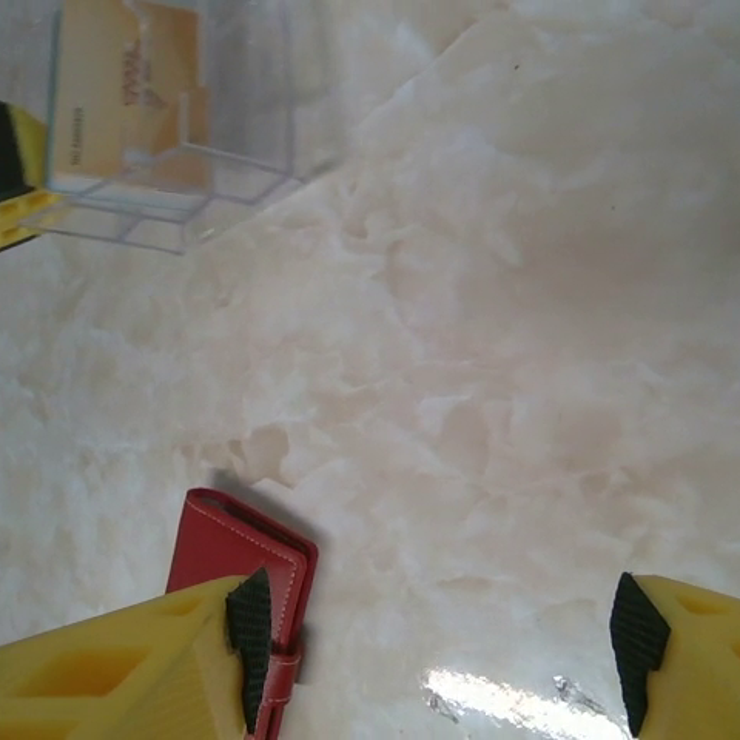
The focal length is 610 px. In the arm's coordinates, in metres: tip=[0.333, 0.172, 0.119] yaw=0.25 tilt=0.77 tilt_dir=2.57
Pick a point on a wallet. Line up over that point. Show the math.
Wallet: at (225, 538)
Spot straight below the gripper: (636, 517)
Gap right in the picture ≈ -0.168 m
Gap up in the picture ≈ -0.019 m
Picture right, in the arm's axes = (cos(yaw), sin(yaw)) = (cos(0.25), sin(0.25)) = (0.969, 0.247)
Picture up, in the arm's axes = (-sin(yaw), cos(yaw)) = (-0.247, 0.969)
Move = gap right × picture right + gap up × picture up = -0.168 × (0.969, 0.247) + (-0.019) × (-0.247, 0.969) = (-0.158, -0.060) m
New position = tip + move = (0.333, 0.172) + (-0.158, -0.060) = (0.175, 0.112) m
Distance to move = √((-0.158)² + (-0.060)²) = 0.169 m
Lined up to begin with (within 0.02 m)? 0.169 ≥ 0.02, so no
